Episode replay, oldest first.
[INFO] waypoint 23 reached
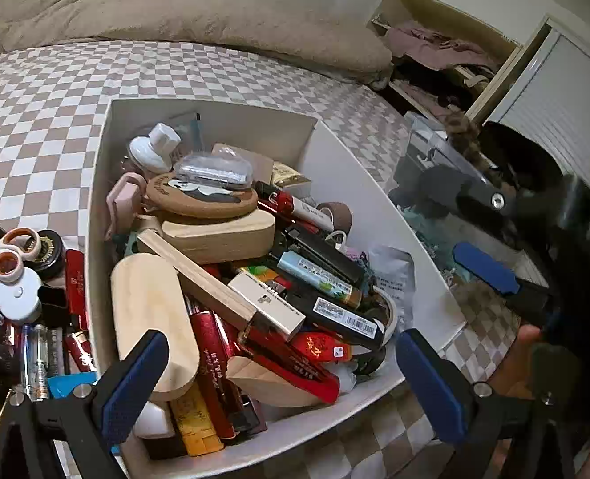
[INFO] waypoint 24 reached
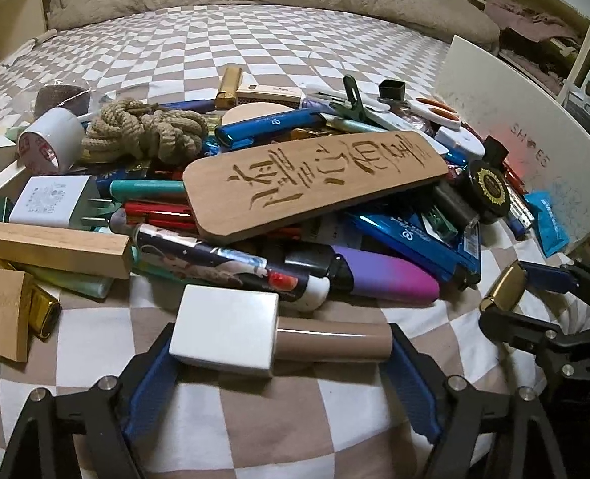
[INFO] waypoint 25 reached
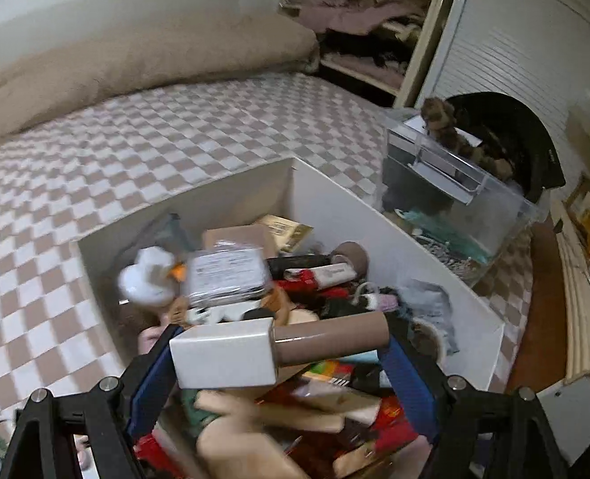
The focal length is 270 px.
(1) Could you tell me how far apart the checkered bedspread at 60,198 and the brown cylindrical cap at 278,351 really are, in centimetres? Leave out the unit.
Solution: 46.4
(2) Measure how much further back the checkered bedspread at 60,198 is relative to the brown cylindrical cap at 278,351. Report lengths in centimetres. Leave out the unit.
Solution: 23.4
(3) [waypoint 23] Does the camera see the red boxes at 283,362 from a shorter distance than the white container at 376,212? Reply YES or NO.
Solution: YES
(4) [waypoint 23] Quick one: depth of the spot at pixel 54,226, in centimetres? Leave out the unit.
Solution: 20.4
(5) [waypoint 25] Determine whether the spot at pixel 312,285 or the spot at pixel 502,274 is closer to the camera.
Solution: spot at pixel 312,285
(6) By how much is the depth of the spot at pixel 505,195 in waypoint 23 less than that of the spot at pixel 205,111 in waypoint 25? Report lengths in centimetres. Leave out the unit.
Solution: 55.3
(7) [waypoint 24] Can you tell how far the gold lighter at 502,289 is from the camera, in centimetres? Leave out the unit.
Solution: 13.6
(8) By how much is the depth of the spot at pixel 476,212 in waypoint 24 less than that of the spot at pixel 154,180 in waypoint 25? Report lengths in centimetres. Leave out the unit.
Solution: 24.8
